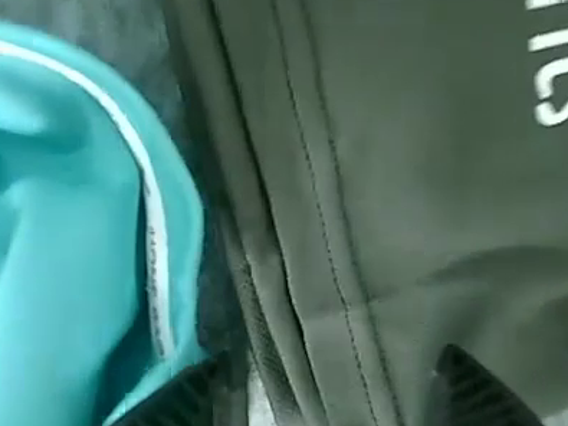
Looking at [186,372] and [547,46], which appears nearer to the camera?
[186,372]

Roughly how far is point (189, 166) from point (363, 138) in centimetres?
4.0

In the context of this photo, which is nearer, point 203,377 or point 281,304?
point 203,377

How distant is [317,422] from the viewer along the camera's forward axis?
173 mm

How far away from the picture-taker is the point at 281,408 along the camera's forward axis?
181 millimetres

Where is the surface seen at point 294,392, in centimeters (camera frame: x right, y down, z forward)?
(0.3, 4.8, 17.2)

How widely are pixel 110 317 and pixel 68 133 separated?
37 mm

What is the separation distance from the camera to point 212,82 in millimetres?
141

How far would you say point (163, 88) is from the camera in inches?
5.62

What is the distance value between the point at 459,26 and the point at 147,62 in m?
0.066

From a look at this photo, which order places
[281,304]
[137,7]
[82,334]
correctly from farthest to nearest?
1. [281,304]
2. [137,7]
3. [82,334]

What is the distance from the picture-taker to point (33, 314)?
4.21 inches

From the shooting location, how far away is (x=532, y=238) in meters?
0.152

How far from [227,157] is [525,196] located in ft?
0.231

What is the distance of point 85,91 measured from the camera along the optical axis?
0.386 feet

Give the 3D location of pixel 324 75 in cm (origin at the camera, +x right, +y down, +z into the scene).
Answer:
(0.9, -2.9, 14.2)

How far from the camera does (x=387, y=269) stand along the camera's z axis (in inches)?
5.87

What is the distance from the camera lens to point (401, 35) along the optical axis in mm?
140

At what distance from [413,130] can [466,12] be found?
0.026 meters

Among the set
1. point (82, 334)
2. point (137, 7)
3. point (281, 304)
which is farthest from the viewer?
point (281, 304)

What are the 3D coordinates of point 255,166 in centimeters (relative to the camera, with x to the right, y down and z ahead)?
(-0.7, -1.1, 14.9)

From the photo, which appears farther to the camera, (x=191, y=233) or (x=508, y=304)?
(x=508, y=304)

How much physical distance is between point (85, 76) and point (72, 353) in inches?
1.84
